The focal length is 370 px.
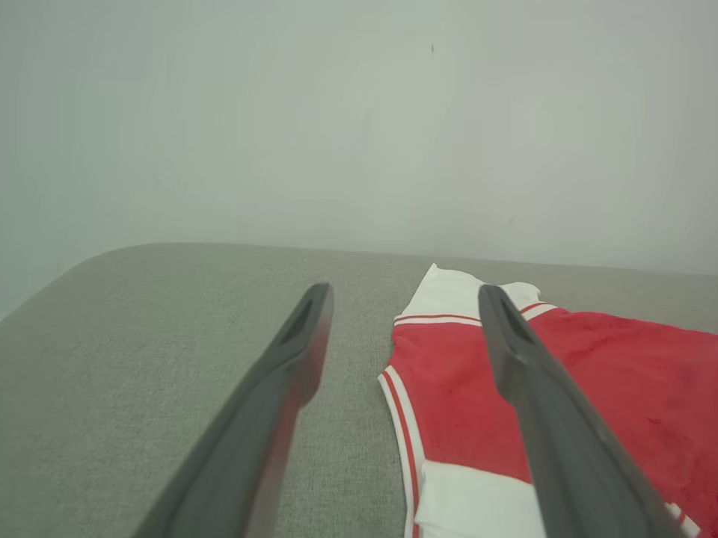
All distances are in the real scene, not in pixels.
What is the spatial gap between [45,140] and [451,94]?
24.80 inches

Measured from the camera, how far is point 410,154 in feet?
1.949

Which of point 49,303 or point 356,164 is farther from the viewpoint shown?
point 356,164

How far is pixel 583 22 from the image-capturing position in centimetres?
50.6

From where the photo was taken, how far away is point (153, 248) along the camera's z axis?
0.487 meters

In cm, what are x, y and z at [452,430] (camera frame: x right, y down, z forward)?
(6.0, 10.5, 22.6)

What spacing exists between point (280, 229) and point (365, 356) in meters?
0.415

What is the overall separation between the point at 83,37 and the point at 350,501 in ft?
2.225

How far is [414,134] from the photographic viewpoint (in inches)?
22.86

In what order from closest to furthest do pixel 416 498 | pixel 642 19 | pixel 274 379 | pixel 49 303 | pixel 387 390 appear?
pixel 274 379
pixel 416 498
pixel 387 390
pixel 49 303
pixel 642 19

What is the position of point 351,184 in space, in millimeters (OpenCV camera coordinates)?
(-11, -142, 616)

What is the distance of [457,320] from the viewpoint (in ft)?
1.029

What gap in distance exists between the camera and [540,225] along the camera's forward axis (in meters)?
0.645

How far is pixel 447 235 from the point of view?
65.6cm

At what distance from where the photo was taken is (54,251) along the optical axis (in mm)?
673

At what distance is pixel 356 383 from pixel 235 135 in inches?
18.64

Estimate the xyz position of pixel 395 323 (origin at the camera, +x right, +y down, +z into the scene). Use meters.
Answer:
(0.033, 0.048, 0.318)

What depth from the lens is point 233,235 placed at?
65.7 centimetres

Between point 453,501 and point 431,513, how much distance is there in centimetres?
1.4

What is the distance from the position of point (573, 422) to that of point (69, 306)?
0.422m

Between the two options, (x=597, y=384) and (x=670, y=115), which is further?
(x=670, y=115)

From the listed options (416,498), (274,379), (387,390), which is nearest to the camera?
(274,379)
